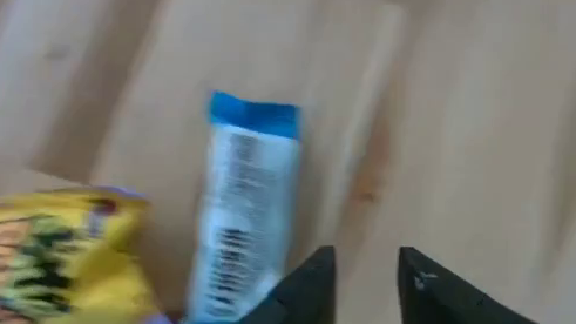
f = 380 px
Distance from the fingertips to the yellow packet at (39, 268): 0.10 m.
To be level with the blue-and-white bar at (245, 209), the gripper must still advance 0.03 m.
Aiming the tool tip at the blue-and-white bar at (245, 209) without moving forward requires 0.04 m to the left and 0.01 m up.
